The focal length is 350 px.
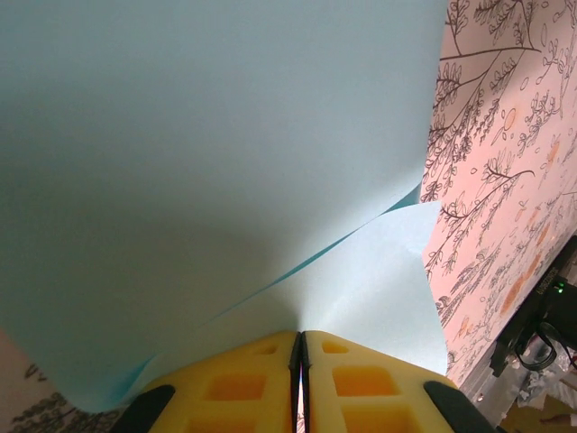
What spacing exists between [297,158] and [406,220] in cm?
5.3

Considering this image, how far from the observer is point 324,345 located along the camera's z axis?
0.080m

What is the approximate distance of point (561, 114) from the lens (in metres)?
0.187

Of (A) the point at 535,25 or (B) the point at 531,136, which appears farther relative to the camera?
(B) the point at 531,136

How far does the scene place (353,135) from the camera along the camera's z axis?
0.258ft

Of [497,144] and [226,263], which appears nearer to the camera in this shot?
[226,263]

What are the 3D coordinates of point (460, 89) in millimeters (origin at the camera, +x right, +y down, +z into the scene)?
(50, -38, 103)

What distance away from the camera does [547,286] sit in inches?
14.61

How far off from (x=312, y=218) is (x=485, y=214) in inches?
4.72

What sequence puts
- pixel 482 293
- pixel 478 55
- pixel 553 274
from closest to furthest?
1. pixel 478 55
2. pixel 482 293
3. pixel 553 274

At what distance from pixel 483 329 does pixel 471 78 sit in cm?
22.5

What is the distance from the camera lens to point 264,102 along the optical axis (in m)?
0.060

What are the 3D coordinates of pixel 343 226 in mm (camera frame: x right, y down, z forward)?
(13, 2, 89)

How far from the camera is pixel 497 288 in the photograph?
243 mm

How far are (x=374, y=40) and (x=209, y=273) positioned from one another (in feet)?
0.188

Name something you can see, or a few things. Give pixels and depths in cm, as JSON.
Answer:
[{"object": "paper", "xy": [225, 161], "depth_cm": 6.0}]

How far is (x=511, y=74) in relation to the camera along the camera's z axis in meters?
0.124

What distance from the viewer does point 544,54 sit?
13.7 cm
